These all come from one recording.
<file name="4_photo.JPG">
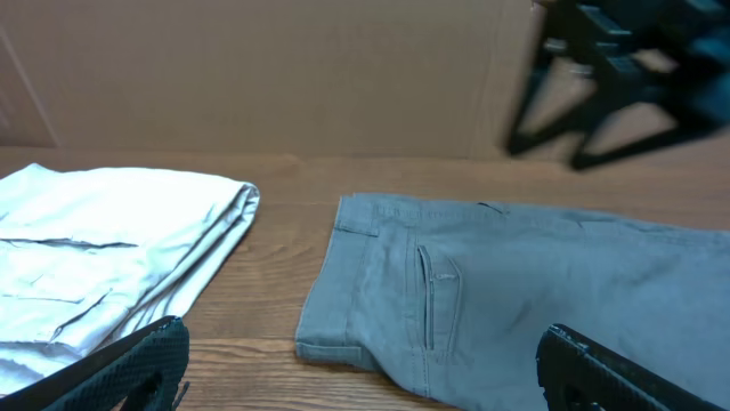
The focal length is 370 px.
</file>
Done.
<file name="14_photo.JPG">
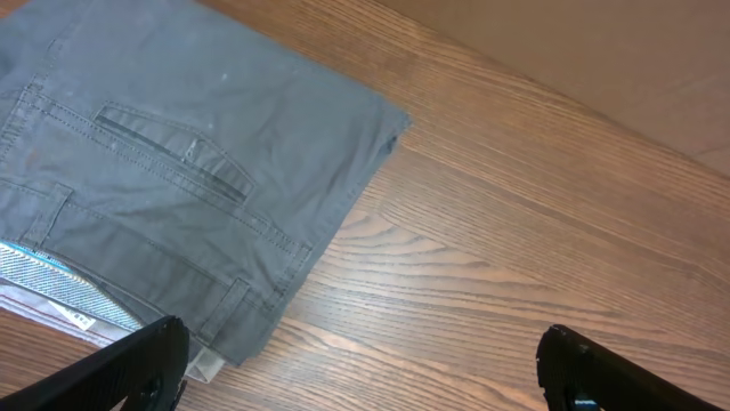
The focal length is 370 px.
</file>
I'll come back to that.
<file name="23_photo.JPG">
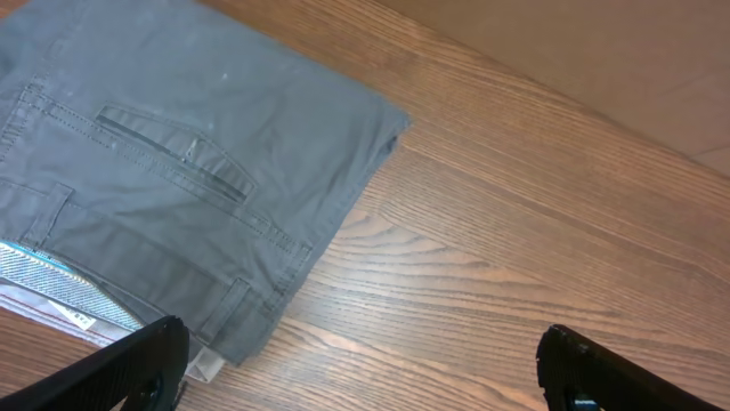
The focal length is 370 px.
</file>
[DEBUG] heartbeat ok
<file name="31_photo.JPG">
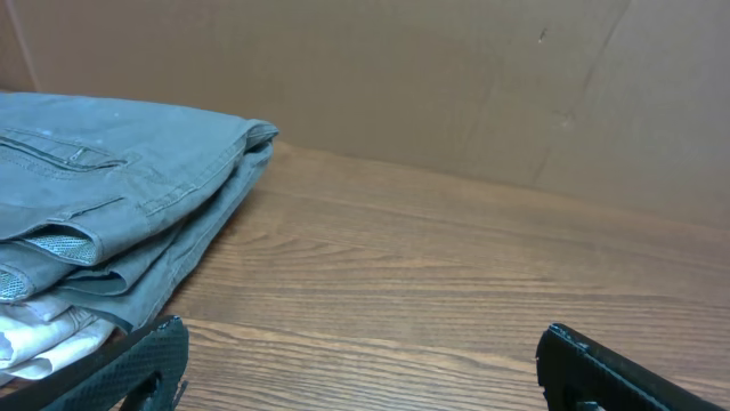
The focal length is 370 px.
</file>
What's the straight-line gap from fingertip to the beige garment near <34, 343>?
About 9.3 inches
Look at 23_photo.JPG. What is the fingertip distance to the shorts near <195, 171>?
About 9.7 inches
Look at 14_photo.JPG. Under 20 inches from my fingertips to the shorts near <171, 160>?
Yes
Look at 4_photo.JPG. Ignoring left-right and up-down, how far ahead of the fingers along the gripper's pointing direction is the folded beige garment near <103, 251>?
About 7.5 inches
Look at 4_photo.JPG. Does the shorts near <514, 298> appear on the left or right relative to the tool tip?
Right
